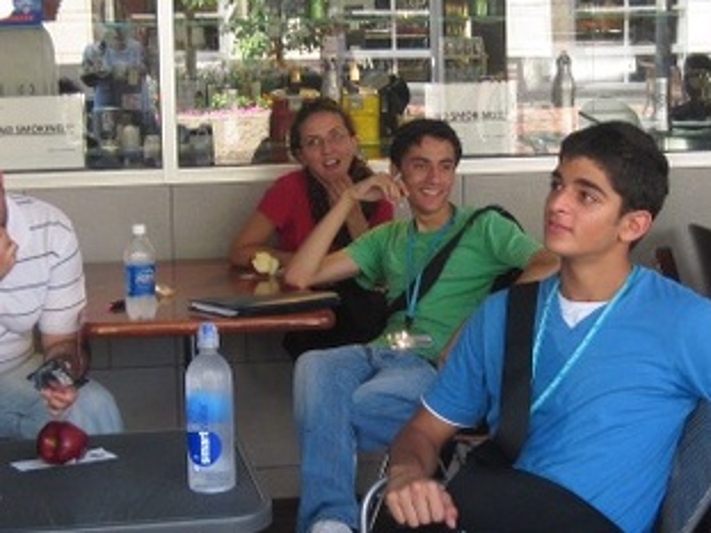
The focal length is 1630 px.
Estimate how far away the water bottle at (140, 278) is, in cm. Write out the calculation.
Endpoints: (140, 223), (140, 321)
Real span ≈ 27.5 cm
Apparent span = 321 - 223 = 98 px
Distance from the camera = focal length · real span / apparent span = 1630 · 27.5 / 98 = 457.4 cm
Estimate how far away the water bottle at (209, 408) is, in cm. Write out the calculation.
Endpoints: (206, 322), (211, 494)
Real span ≈ 29.3 cm
Apparent span = √((211 - 206)² + (494 - 322)²) = 172 px
Distance from the camera = focal length · real span / apparent span = 1630 · 29.3 / 172 = 277.7 cm
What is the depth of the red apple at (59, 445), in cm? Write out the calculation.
Endpoints: (36, 443), (89, 443)
Real span ≈ 9.6 cm
Apparent span = 89 - 36 = 53 px
Distance from the camera = focal length · real span / apparent span = 1630 · 9.6 / 53 = 295.2 cm
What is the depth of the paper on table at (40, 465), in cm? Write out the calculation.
Endpoints: (13, 469), (113, 452)
Real span ≈ 18.4 cm
Apparent span = √((113 - 13)² + (469 - 452)²) = 101 px
Distance from the camera = focal length · real span / apparent span = 1630 · 18.4 / 101 = 297.0 cm
